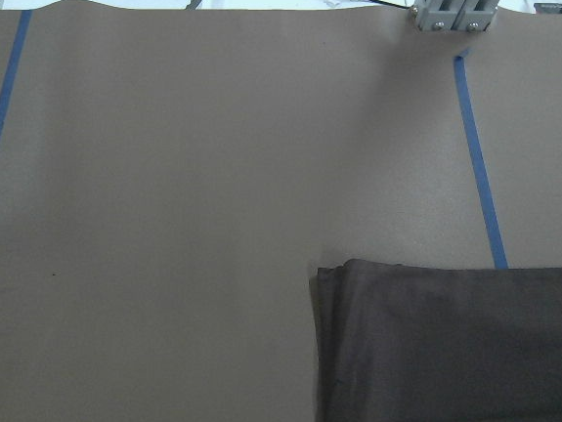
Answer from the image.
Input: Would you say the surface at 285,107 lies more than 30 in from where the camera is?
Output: No
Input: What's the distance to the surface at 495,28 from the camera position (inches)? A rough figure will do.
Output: 17 in
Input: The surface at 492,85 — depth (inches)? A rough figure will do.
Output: 16 in
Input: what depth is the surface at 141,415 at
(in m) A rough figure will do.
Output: 0.29 m
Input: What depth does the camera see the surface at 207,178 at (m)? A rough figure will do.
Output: 0.37 m
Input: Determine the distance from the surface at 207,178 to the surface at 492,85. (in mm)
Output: 268 mm
